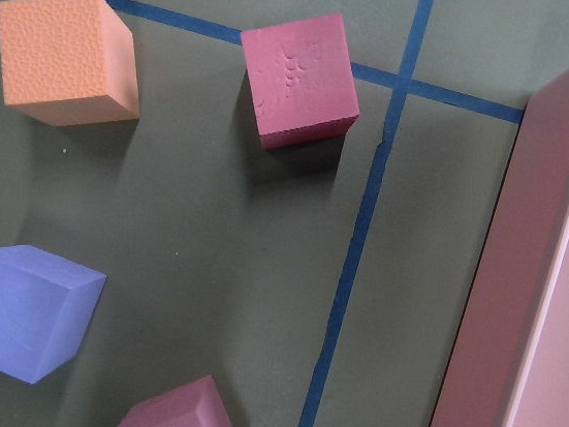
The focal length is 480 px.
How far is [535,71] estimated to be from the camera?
335 mm

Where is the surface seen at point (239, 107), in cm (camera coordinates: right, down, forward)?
(-3.2, -7.5, 33.5)

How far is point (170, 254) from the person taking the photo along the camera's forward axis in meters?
0.334

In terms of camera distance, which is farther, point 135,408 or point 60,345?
point 135,408

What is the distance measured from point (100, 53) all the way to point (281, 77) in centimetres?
10.5

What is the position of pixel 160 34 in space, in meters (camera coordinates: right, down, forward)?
(-0.087, -0.125, 0.335)

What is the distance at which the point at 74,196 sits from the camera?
334 mm

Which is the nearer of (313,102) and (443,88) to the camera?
(313,102)

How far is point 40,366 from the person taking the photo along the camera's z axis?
276 mm

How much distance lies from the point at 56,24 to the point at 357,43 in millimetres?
193

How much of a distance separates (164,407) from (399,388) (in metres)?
0.159

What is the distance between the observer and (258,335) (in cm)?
33.3

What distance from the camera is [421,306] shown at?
33.4 cm

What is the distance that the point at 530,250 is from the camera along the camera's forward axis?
26.2cm

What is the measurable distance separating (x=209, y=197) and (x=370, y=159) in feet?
0.381

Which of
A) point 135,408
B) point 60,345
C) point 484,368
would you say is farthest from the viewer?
point 135,408

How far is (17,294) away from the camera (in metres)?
0.275

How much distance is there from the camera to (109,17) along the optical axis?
29.1cm

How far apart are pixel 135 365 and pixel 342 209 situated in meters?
0.181

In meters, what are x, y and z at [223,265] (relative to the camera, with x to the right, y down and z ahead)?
(-0.043, 0.036, 0.334)

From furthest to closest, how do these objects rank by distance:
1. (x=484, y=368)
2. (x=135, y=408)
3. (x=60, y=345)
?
(x=135, y=408)
(x=60, y=345)
(x=484, y=368)

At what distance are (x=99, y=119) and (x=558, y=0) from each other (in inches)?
13.02

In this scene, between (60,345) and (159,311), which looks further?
(159,311)
